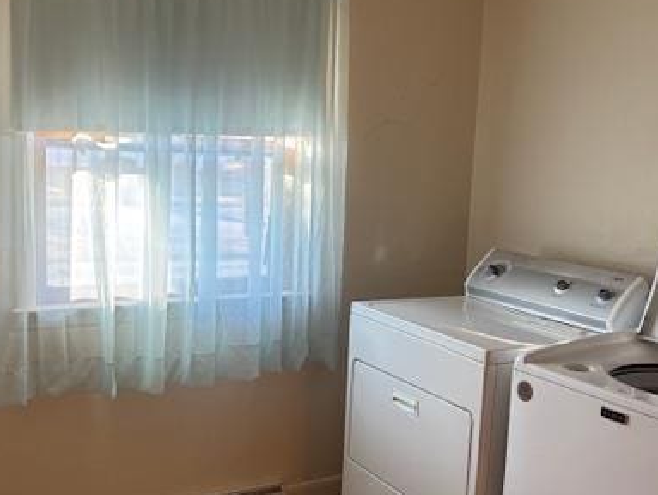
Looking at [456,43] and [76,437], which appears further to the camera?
[456,43]

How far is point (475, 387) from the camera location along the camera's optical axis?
2.32 metres

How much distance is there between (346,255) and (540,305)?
2.63 ft

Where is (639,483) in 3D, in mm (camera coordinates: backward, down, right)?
(-1874, 551, 722)

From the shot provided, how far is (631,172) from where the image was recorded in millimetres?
2793

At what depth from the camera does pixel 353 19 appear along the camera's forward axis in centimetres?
308

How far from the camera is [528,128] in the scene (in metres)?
3.19

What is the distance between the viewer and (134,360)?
2701mm

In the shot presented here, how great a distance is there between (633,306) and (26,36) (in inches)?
80.8

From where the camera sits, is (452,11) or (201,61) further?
(452,11)

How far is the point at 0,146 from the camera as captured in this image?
7.87 feet

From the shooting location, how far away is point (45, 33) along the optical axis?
243 cm

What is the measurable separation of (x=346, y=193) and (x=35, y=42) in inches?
49.9

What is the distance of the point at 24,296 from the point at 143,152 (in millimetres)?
607

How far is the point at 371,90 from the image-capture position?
316 cm

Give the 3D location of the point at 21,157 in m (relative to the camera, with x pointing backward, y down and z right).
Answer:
(-2.43, -0.28, -0.96)

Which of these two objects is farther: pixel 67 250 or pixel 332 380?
pixel 332 380

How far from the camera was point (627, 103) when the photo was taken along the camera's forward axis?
280cm

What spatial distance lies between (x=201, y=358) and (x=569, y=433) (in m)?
1.31

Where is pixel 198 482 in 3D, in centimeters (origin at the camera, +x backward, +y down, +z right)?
(-300, 90, -50)

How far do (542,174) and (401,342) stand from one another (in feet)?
3.19
